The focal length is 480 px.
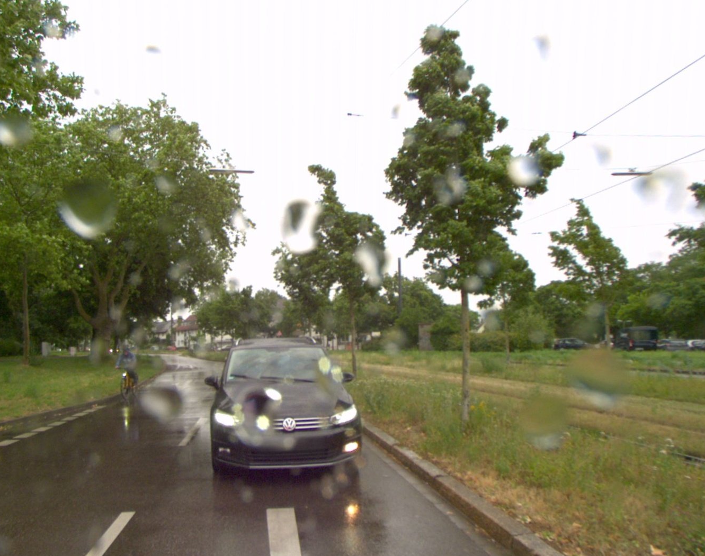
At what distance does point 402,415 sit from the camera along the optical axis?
934 cm

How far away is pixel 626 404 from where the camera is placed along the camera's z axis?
12377mm

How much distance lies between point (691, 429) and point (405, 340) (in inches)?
1954

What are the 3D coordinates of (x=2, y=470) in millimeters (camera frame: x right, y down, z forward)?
(-4943, 2667, 5739)

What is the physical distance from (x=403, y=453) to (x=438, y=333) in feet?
152

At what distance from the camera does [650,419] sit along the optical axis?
9.96 metres

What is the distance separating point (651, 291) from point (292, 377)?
75526 mm

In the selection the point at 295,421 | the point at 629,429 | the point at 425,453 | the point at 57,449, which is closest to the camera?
the point at 295,421

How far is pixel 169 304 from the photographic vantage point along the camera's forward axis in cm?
3710

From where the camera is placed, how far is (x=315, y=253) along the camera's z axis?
550 inches

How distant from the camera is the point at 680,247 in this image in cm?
1583

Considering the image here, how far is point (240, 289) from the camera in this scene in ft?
153

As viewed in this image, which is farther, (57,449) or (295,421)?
(57,449)

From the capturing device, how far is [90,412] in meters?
11.6

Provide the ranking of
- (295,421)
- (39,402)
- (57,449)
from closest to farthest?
(295,421) < (57,449) < (39,402)

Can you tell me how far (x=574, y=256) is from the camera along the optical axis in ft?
66.6

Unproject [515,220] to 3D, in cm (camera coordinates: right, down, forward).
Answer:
(218, -74, 754)

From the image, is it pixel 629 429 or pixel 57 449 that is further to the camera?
pixel 629 429

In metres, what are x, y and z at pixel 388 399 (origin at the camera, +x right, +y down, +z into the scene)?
(0.59, 2.30, 9.08)

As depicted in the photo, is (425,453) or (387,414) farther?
(387,414)

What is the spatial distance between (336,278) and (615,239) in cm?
1112

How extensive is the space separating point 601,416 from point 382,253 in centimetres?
720

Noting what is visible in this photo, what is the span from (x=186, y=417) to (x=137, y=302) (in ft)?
97.0
